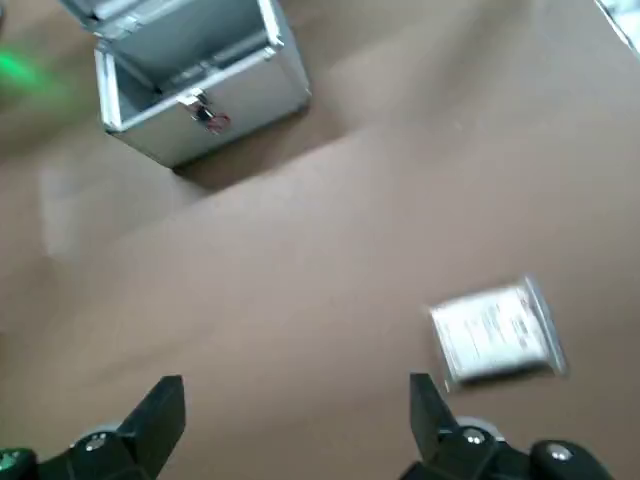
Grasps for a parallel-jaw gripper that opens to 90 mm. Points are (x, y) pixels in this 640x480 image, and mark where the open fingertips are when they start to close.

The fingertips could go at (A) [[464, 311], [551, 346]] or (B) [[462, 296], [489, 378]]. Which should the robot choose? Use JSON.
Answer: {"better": "B", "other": "finger_hits_object"}

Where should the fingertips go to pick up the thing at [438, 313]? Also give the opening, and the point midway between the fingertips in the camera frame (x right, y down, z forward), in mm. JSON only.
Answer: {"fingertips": [[476, 290], [506, 377]], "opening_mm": 90, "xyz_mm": [175, 94, 398]}

